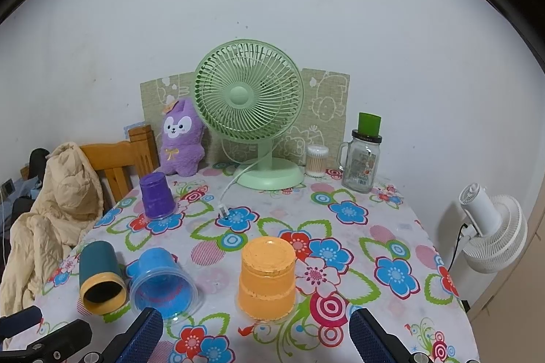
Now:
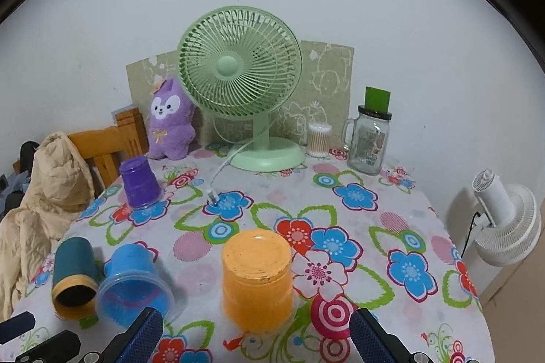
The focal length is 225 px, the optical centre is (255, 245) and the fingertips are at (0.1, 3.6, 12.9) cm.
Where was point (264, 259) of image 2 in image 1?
[274, 259]
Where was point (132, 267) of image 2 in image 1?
[162, 265]
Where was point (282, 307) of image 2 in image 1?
[287, 300]
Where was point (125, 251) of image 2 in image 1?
[150, 253]
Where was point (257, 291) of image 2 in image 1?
[269, 284]
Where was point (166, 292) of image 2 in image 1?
[191, 287]
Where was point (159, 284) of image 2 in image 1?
[187, 279]
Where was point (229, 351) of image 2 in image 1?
[243, 336]
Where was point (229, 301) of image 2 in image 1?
[244, 294]
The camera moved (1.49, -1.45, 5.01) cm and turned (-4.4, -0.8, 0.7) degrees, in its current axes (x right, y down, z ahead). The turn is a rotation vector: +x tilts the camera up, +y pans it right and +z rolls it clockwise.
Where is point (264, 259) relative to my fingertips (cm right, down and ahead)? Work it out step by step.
In image 1: (274, 259)
Lens distortion: small
Without the rotation = (274, 259) rotated by (4.4, 0.8, -0.7) degrees = (277, 241)
Disparity in y = 241 - 259 = -18 px
Pixels from centre = 241 - 245 = -4 px
Depth = (focal length * move down - pixels from centre * move ahead) / disparity = (225 * (-1.45) - (-4) * 5.01) / (-18) = (-326.25 - (-20.04)) / (-18) = -306.21 / (-18) = 17.0 cm
Right of the camera = (x - centre x) * depth / focal length = (264 - 255) * 17.0 / 225 = 0.7 cm
Down from the camera = (y - centre y) * depth / focal length = (259 - 245) * 17.0 / 225 = 1.1 cm
Offset = (right, down, depth) - fingertips = (0.7, 1.1, 17.0) - (0.1, 3.6, 12.9) = (0.6, -2.5, 4.1) cm
If I closed now, would that point be between the fingertips? no
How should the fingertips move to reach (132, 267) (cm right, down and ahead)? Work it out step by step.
In image 1: (162, 265)
Lens distortion: too large to triangulate
Depth ~ 18.1 cm
Right of the camera ~ -11.0 cm
Down from the camera ~ 2.0 cm
Offset = (right, down, depth) - fingertips = (-11.0, 2.0, 18.1) - (0.1, 3.6, 12.9) = (-11.1, -1.6, 5.2) cm
If I closed now, would that point be between the fingertips? no
